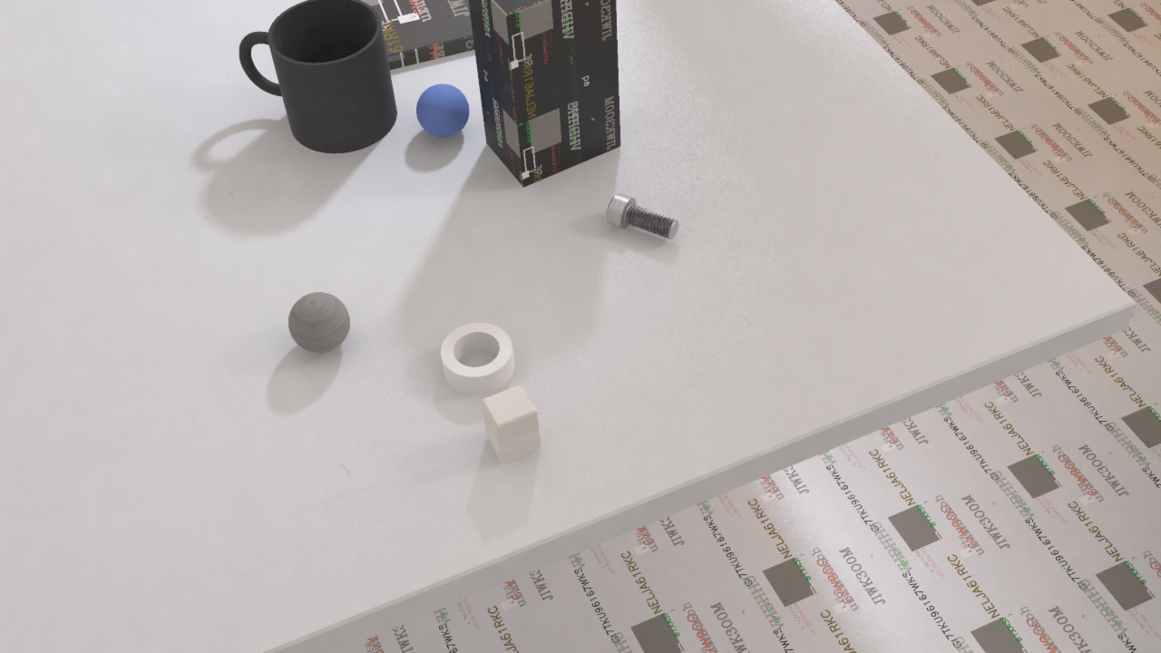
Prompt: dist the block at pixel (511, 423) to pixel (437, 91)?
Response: ~13.4 inches

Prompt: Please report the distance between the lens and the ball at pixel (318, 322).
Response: ~38.3 inches

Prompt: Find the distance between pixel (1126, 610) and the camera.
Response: ~62.6 inches

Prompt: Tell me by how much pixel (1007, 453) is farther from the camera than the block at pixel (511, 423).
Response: ~32.9 inches

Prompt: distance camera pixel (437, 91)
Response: ~44.3 inches

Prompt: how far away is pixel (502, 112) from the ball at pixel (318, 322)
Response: ~8.9 inches

